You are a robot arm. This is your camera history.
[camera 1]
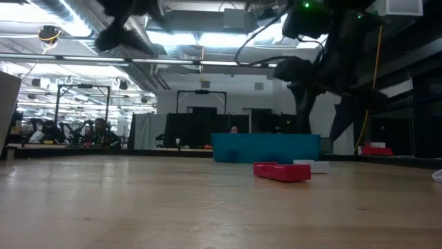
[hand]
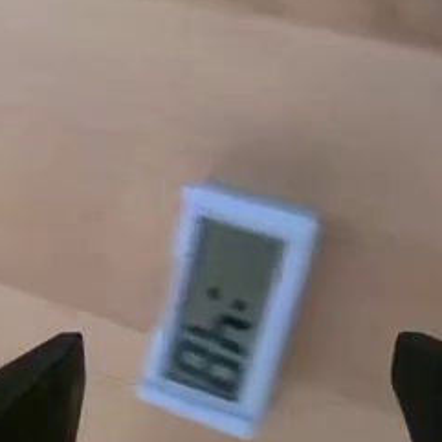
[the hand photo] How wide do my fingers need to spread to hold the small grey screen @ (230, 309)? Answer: 3.4 cm
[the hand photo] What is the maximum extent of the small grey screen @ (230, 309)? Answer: 6.3 cm
